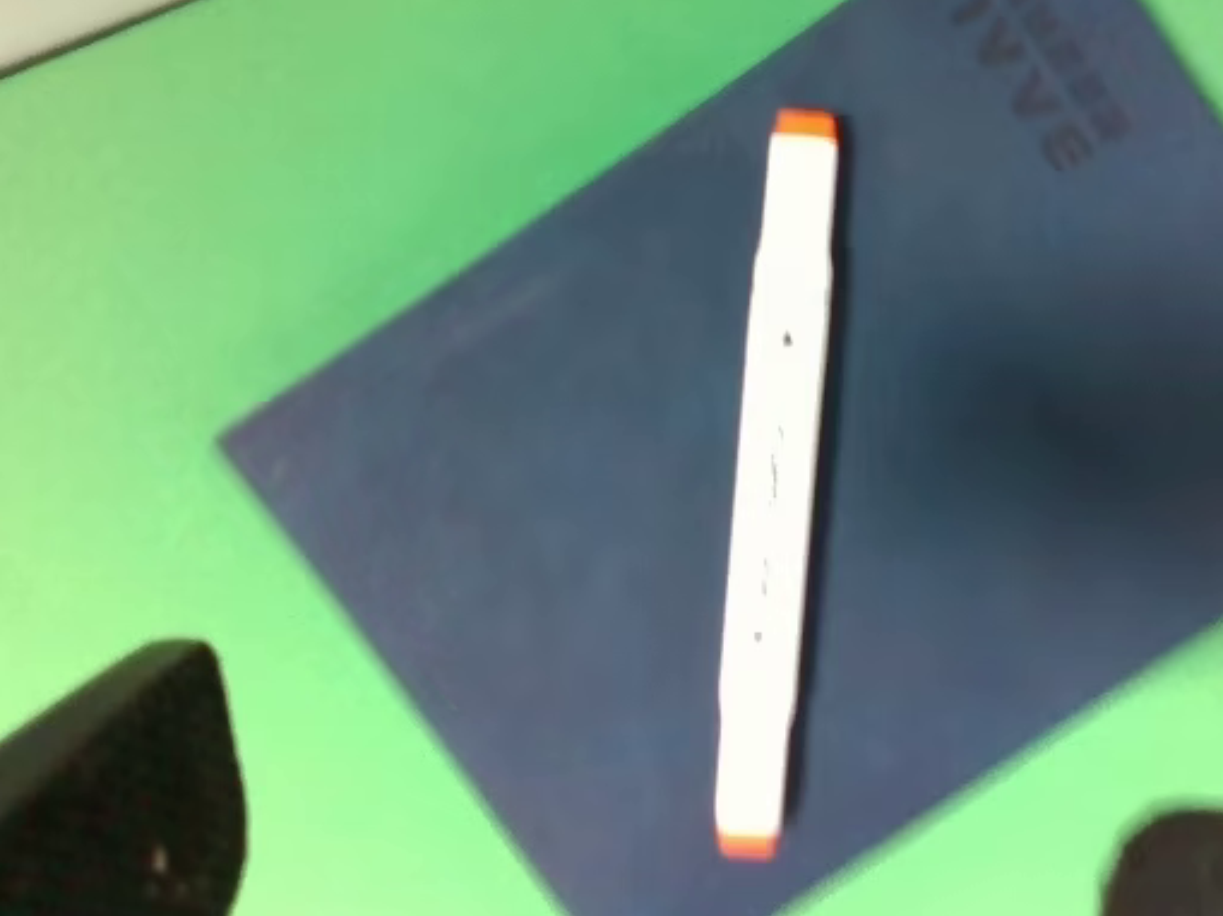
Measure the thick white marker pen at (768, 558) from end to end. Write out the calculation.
Real size ≈ 16.6 cm
Edge pixels: (744, 859), (805, 112)
Size in the image = √((805 - 744)² + (859 - 112)²) = 749 px
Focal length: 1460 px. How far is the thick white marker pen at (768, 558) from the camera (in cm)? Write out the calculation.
Depth = focal length × real size / size in the image = 1460 × 16.6 / 749 = 32.4 cm
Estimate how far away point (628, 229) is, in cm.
32.7
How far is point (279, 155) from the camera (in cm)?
33.7
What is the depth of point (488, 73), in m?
0.335
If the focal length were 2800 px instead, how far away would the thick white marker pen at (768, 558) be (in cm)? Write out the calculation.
Depth = focal length × real size / size in the image = 2800 × 16.6 / 749 = 62.1 cm
